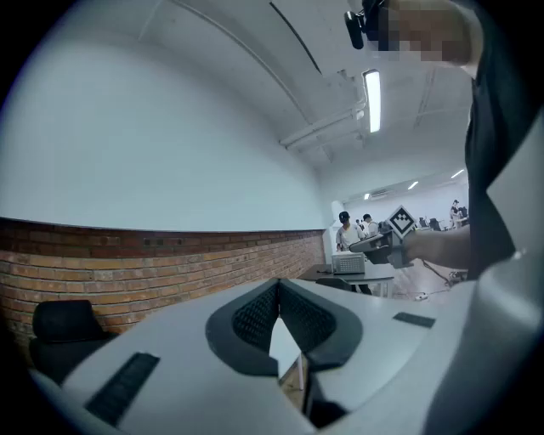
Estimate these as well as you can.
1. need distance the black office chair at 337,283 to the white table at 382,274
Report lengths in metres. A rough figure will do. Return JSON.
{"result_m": 0.55}
